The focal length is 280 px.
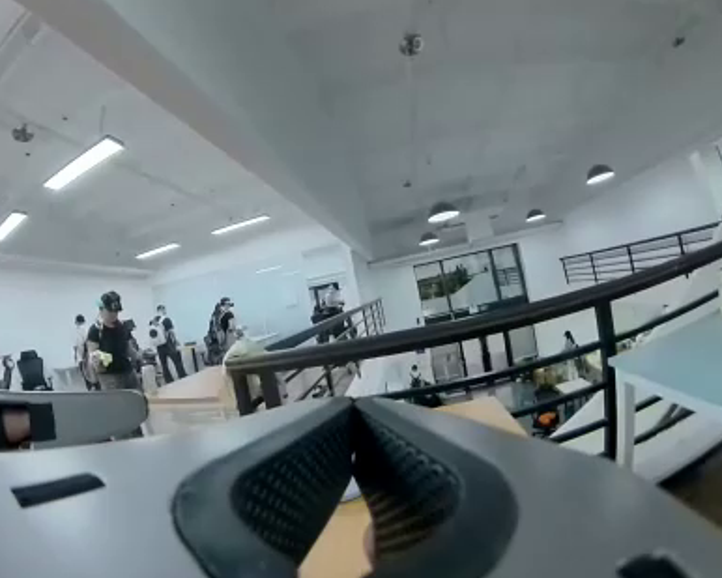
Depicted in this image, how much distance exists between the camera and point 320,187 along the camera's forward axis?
2.766 meters

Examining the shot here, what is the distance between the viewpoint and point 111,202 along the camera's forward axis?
3.827 metres

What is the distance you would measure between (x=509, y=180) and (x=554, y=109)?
2111 millimetres

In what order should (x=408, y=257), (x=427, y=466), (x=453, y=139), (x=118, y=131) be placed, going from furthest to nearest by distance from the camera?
(x=408, y=257) > (x=453, y=139) > (x=118, y=131) > (x=427, y=466)

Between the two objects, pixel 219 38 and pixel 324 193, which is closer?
pixel 219 38

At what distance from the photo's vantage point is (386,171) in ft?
15.511

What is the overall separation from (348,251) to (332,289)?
31.95 inches

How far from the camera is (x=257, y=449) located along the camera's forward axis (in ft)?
0.234

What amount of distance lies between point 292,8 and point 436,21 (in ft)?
4.438

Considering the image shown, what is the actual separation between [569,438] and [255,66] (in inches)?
103.56

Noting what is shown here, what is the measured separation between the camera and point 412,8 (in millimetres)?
1786

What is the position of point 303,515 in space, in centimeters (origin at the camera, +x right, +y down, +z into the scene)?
(-1.8, 7.6, 8.0)

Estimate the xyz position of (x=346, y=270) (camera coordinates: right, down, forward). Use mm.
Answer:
(-268, -359, 5402)

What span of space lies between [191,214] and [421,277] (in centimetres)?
532.7

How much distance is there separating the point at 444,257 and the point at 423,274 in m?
0.658

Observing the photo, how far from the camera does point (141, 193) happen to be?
3904mm

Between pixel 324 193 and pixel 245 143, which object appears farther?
pixel 324 193

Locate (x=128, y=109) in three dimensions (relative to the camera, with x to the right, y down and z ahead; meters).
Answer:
(-2.575, -1.921, 2.185)

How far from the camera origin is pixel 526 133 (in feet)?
13.182

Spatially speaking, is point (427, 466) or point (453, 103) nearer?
point (427, 466)

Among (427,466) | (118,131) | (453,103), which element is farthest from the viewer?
(453,103)

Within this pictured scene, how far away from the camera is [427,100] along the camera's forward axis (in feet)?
10.198

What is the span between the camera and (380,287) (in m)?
6.870
